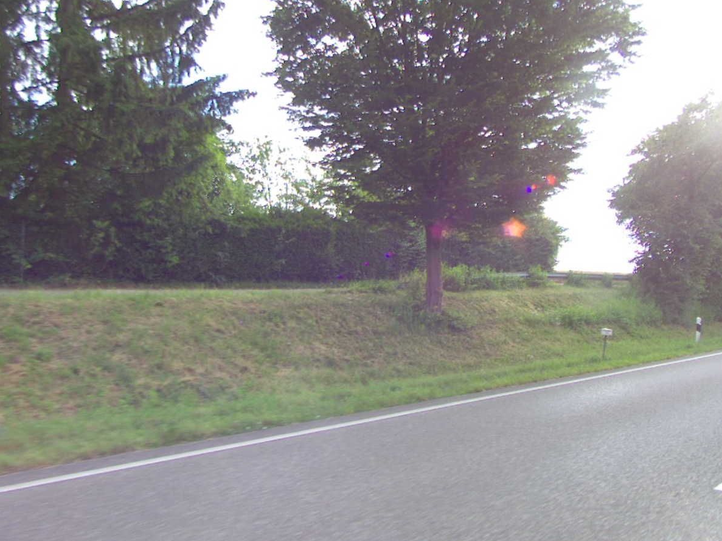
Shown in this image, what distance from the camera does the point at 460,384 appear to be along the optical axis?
10616 millimetres

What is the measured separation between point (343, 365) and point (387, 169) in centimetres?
528

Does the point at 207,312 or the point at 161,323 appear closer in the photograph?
the point at 161,323

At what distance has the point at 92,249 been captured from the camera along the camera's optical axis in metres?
14.9

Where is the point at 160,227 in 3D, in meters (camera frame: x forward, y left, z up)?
(17.51, 5.97, 1.24)

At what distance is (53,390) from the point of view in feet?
26.7

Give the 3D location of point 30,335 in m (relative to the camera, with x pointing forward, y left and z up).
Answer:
(9.09, 5.30, -0.99)

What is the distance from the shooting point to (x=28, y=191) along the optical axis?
49.9 ft

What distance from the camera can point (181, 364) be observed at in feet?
32.7

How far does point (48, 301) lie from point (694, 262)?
29.5 metres

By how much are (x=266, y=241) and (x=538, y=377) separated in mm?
11597

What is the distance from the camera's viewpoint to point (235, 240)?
1965 centimetres

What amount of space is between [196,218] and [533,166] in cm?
991

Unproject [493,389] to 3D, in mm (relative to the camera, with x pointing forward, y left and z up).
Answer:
(9913, -2085, -1841)

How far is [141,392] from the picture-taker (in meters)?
8.71

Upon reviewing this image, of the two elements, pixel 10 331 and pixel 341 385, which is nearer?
pixel 10 331

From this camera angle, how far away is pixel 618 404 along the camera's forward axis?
885 centimetres

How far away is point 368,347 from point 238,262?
7.60 meters

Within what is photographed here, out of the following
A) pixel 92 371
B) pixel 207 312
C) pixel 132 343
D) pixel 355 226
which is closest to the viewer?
pixel 92 371

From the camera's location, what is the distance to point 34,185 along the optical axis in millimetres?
17947

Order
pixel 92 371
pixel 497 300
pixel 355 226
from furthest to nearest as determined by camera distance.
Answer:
pixel 355 226 → pixel 497 300 → pixel 92 371

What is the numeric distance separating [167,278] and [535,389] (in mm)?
11689
